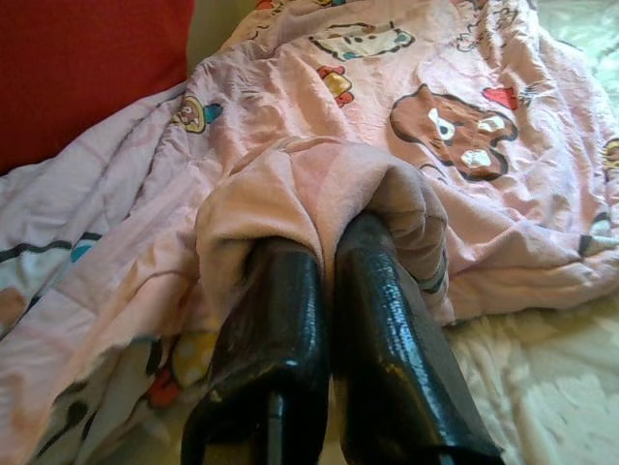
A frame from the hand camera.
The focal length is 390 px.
What's the straight distance from the spot at pixel (545, 77) over to the spot at pixel (363, 49)? Measure in centimeters. Roughly is fine. Write numbers in words. -> thirty-four centimetres
farther from camera: the spot at pixel (545, 77) than the spot at pixel (32, 214)? (Y/N) -> Y
hey which is further back, the spot at pixel (84, 75) or the spot at pixel (600, 118) -> the spot at pixel (600, 118)
From where the camera sits, does the spot at pixel (363, 49) lie nearer than the spot at pixel (66, 322)? (Y/N) -> N
Is the spot at pixel (583, 448) at less than 20 centimetres from the camera? (Y/N) -> N
